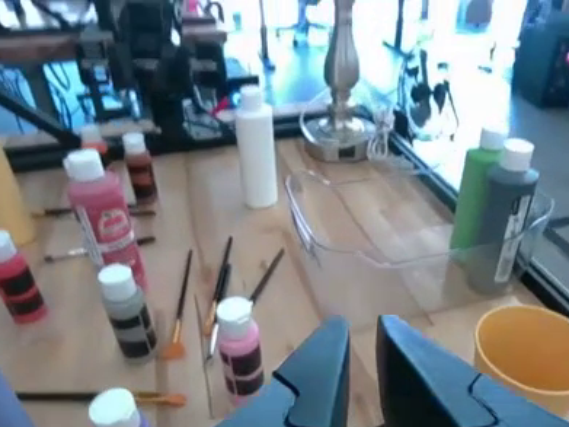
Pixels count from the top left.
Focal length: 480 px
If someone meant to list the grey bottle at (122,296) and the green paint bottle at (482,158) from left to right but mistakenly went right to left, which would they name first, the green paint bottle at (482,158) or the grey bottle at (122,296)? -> the green paint bottle
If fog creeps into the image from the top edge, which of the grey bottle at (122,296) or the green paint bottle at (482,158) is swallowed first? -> the green paint bottle
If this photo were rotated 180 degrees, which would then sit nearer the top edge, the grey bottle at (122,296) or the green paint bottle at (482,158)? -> the grey bottle
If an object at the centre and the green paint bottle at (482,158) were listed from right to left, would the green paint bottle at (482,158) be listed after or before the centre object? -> before
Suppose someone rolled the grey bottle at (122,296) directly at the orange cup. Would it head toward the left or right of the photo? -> right
